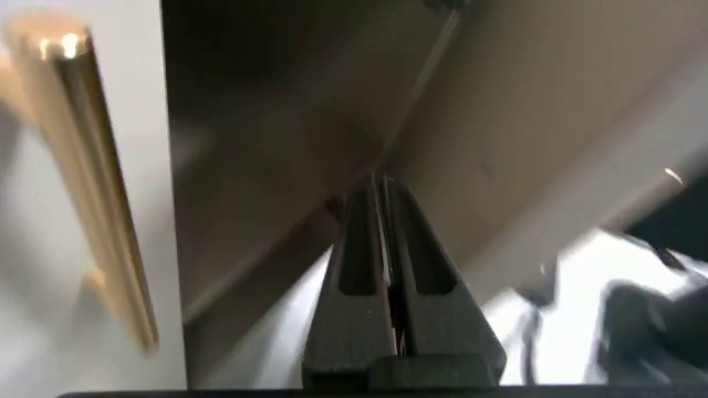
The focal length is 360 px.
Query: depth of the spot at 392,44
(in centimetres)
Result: 48.7
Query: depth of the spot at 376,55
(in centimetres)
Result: 50.5
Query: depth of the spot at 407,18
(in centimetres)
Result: 45.9
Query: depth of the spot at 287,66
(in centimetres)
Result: 57.4
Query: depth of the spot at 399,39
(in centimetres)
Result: 47.8
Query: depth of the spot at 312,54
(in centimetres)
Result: 54.4
